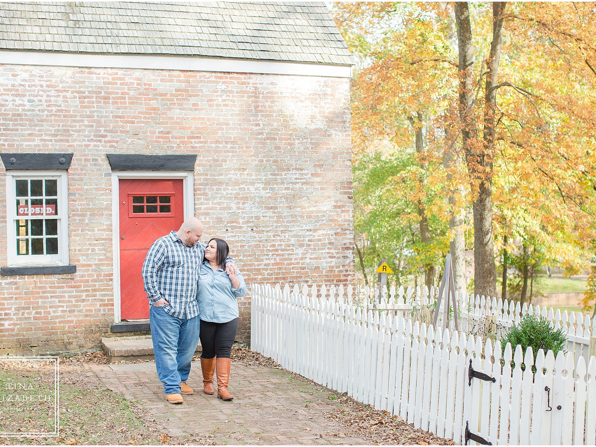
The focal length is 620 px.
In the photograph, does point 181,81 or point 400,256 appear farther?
point 400,256

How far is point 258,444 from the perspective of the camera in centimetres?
533

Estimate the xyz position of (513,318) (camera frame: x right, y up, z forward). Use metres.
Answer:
(2.92, -1.29, 8.40)

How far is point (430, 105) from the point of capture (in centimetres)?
1827

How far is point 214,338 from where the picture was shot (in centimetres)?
678

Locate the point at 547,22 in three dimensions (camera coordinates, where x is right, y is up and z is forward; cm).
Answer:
(487, 394, 1215)

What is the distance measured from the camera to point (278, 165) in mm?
10456

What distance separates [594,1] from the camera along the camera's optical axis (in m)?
12.7

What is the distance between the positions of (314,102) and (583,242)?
10.6 metres

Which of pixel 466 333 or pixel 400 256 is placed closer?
pixel 466 333

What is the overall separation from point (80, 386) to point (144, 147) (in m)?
4.00

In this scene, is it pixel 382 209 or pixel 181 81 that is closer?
pixel 181 81

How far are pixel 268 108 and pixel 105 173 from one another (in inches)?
112

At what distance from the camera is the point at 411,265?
73.8 feet

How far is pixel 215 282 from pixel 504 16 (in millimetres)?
8742

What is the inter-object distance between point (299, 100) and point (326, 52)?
962mm

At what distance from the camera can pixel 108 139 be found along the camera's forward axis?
9625mm

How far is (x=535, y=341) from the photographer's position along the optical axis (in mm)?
6352

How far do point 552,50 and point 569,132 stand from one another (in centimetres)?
304

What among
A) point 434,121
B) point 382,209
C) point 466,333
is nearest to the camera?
point 466,333

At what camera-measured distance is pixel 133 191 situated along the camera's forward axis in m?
9.90

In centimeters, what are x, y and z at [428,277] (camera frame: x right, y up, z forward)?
(480, -197, 2277)

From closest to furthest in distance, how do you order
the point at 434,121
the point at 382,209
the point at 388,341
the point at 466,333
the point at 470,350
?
the point at 470,350 → the point at 388,341 → the point at 466,333 → the point at 434,121 → the point at 382,209
